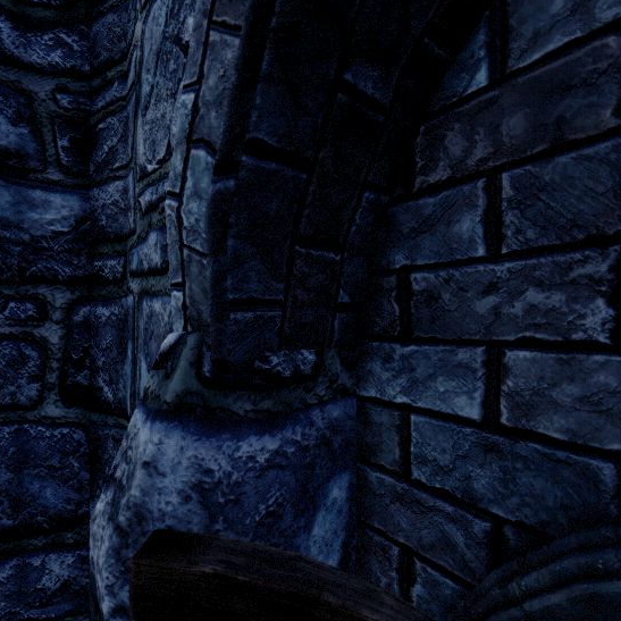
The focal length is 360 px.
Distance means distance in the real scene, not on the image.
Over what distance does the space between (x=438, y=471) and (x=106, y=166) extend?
2.07m

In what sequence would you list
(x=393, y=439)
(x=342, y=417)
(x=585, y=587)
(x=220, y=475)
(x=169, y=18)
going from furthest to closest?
(x=169, y=18), (x=342, y=417), (x=393, y=439), (x=220, y=475), (x=585, y=587)

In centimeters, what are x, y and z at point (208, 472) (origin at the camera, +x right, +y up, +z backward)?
(-23, -37, -84)

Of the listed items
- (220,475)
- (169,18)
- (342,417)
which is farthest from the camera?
(169,18)

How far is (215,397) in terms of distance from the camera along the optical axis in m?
0.86

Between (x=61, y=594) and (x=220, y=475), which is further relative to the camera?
(x=61, y=594)

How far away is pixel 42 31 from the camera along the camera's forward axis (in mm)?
1980

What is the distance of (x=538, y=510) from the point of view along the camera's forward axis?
0.69 metres

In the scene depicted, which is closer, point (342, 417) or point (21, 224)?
point (342, 417)

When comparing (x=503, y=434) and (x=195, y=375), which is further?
(x=195, y=375)

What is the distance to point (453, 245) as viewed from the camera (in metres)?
0.86

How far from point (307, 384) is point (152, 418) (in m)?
0.39

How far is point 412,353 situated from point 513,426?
0.95 ft

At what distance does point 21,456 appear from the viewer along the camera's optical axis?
6.22 ft

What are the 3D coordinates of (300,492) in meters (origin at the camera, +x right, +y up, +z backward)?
(-0.02, -0.49, -0.97)

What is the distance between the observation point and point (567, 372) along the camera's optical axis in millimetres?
659

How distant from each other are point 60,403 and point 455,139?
2158 millimetres

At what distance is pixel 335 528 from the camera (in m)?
1.04

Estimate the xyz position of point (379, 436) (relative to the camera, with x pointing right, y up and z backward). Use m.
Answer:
(0.20, -0.37, -1.03)

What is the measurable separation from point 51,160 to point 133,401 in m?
1.32

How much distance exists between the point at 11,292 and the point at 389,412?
1966mm

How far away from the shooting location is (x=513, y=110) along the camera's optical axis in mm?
752

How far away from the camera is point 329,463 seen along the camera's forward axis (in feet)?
3.40
